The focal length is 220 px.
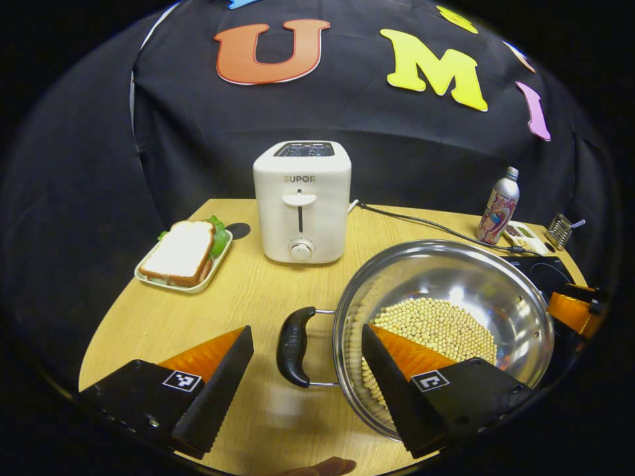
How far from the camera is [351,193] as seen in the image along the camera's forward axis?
0.57 m

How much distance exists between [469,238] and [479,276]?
0.20 metres

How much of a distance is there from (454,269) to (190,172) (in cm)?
64.1

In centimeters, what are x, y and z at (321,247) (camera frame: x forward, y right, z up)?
(28.1, 0.5, -1.3)

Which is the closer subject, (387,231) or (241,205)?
(387,231)

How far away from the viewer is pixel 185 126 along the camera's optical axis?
0.41 meters

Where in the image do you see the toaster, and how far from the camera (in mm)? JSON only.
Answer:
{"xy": [301, 198], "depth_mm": 231}

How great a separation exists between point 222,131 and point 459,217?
2.140 ft

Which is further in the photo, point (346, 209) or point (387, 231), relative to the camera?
point (387, 231)

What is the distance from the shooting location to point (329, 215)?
25.2 cm

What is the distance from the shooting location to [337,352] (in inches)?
5.36

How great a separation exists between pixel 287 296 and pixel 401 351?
0.18m

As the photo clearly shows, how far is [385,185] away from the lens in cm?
54.9

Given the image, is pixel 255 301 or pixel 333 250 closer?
pixel 255 301

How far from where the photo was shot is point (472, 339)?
0.579 ft

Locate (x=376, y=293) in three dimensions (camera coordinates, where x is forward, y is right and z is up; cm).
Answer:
(21.5, 6.3, -6.6)

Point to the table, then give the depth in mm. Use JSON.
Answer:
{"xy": [233, 305], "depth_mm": 234}

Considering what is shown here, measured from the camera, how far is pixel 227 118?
421mm

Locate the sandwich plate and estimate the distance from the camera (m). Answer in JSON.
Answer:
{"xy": [183, 255], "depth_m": 0.254}

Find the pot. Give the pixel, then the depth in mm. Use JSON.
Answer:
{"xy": [443, 324], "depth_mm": 202}

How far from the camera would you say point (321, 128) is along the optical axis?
0.47 m
